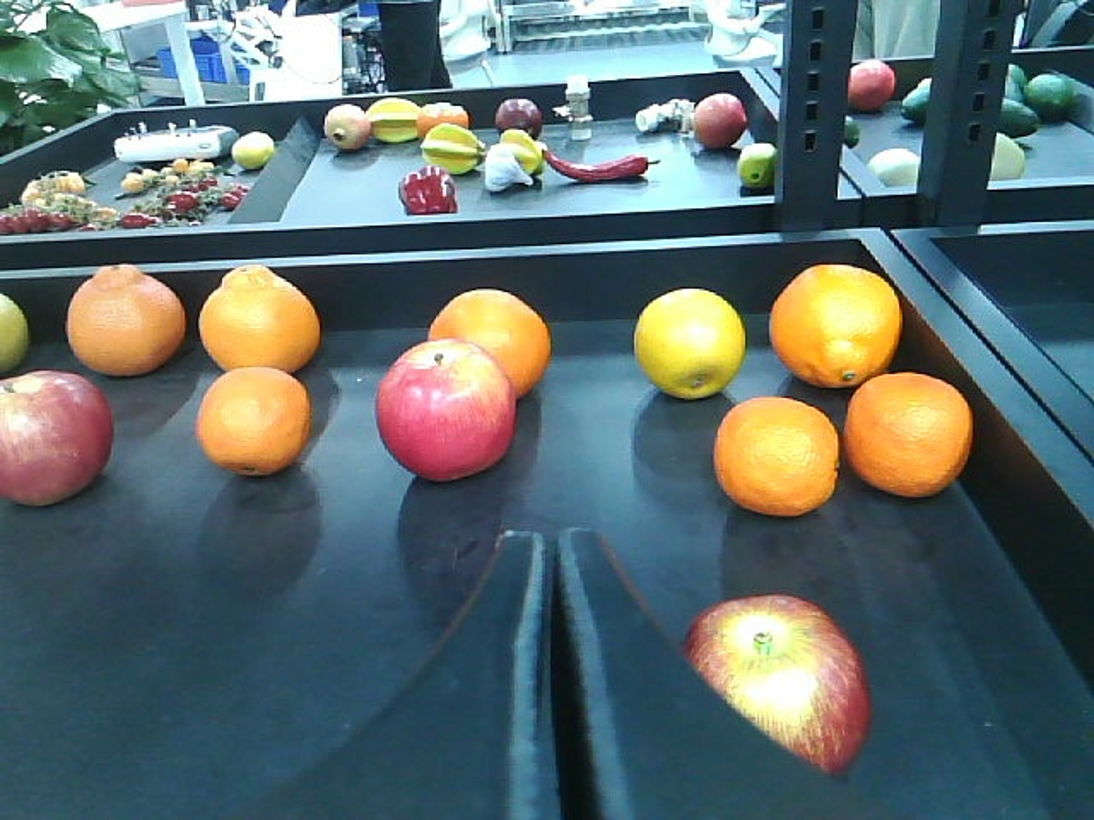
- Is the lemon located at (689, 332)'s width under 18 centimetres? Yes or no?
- Yes
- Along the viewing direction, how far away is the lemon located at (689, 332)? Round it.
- About 63 centimetres
